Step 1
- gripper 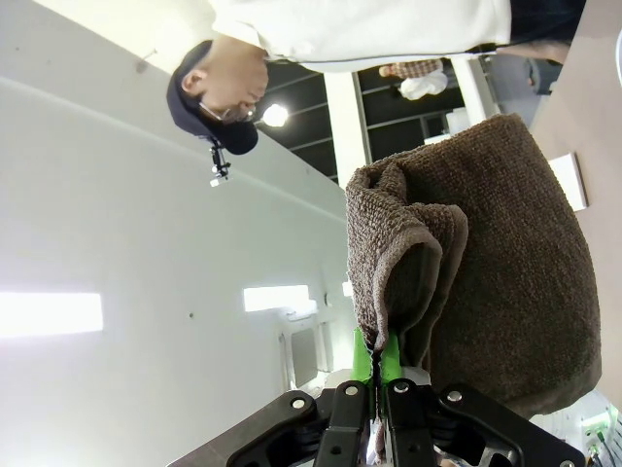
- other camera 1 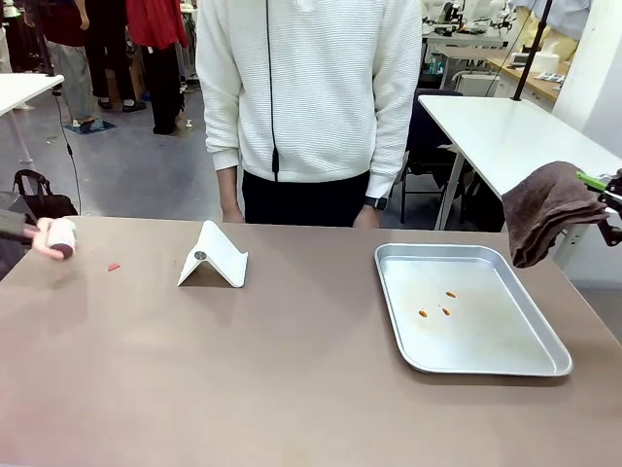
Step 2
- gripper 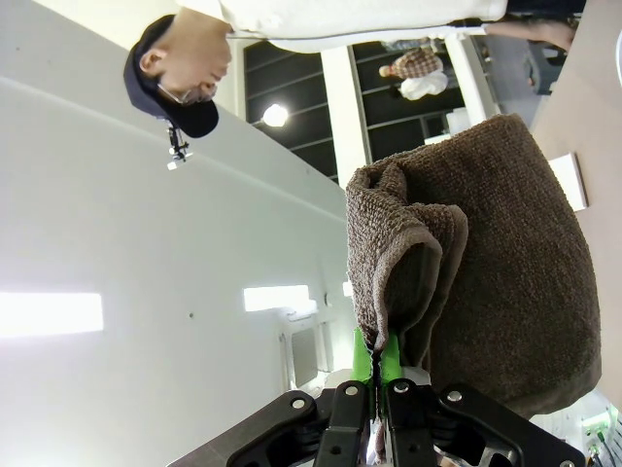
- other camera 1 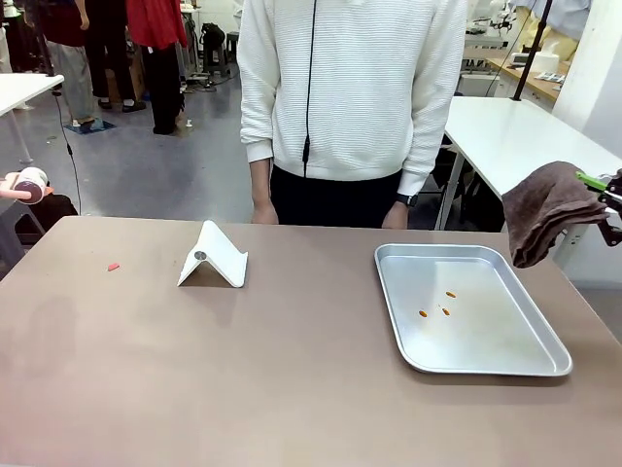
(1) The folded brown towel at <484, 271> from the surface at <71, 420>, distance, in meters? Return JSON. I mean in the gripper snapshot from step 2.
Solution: {"value_m": 1.70}
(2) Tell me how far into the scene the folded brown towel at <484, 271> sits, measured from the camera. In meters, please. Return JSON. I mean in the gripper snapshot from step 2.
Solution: {"value_m": 0.14}
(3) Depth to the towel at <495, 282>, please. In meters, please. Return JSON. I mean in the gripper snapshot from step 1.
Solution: {"value_m": 0.14}
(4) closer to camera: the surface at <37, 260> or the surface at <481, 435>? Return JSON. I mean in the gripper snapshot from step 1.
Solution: {"value": "surface at <481, 435>"}
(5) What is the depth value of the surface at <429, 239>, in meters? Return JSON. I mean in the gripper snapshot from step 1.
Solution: {"value_m": 0.11}
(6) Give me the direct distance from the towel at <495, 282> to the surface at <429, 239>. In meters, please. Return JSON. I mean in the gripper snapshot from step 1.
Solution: {"value_m": 0.05}
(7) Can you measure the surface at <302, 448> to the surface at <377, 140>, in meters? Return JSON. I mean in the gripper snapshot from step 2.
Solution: {"value_m": 6.72}
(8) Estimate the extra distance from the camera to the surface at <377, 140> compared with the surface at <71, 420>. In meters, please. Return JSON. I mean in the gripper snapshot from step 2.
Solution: {"value_m": 5.18}
